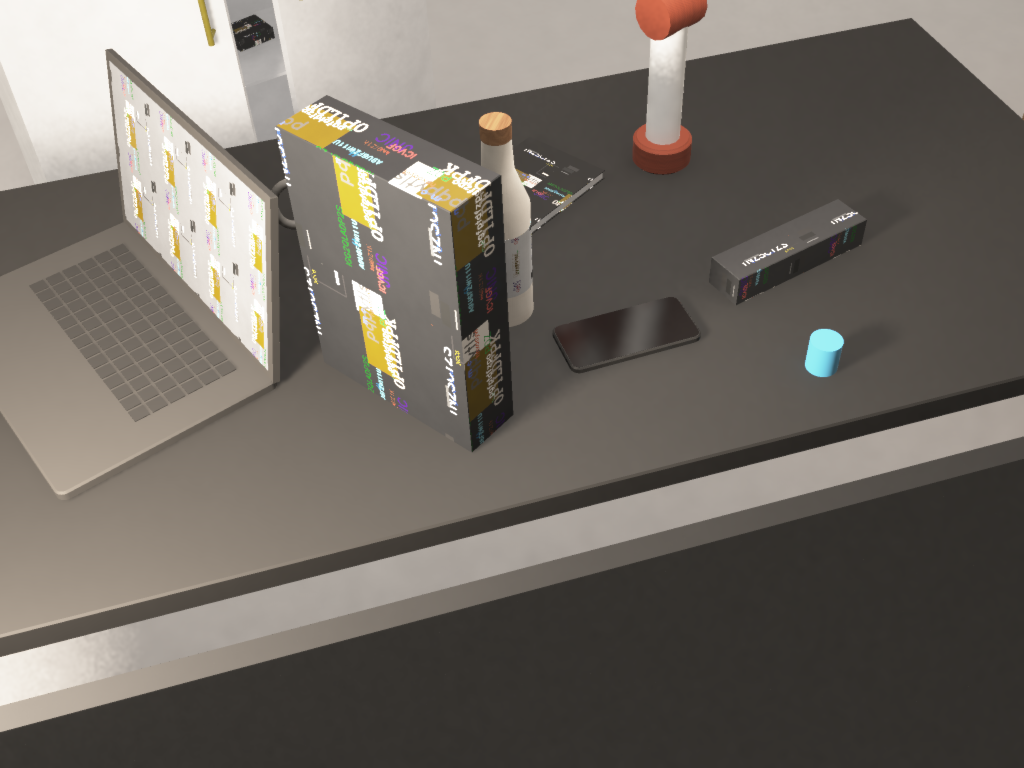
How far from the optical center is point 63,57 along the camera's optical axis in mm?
2053

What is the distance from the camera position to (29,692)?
1.767 m

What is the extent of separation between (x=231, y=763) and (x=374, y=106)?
1803 mm

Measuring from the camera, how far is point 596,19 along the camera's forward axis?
312.3cm

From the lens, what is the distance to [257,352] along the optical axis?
3.833ft

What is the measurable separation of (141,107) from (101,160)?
1.092 m

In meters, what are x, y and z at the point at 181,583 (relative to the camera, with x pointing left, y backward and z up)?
(0.285, -1.012, -0.172)

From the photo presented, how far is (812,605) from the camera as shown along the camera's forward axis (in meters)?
0.967

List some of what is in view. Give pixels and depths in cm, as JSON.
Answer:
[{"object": "cylinder", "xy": [824, 352], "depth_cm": 113.5}, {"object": "phone", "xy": [625, 334], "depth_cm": 119.9}]

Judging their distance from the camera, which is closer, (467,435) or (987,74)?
(467,435)

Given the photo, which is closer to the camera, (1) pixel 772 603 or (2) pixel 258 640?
(2) pixel 258 640

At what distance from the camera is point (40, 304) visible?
125.8cm

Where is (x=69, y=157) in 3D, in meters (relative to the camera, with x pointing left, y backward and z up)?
(0.830, -2.203, 0.425)

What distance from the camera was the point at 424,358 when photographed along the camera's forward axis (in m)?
1.059

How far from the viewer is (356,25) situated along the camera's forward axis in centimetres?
230.9

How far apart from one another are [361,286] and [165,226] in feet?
1.039

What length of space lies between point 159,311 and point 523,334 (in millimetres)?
387

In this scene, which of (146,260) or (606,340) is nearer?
(606,340)
